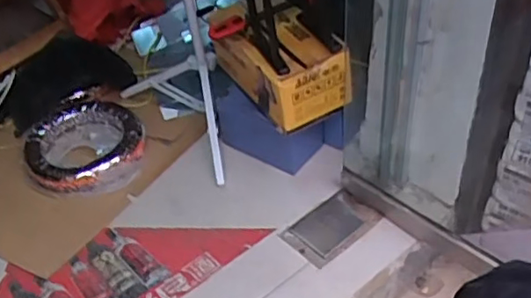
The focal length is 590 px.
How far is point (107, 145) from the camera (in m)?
1.692
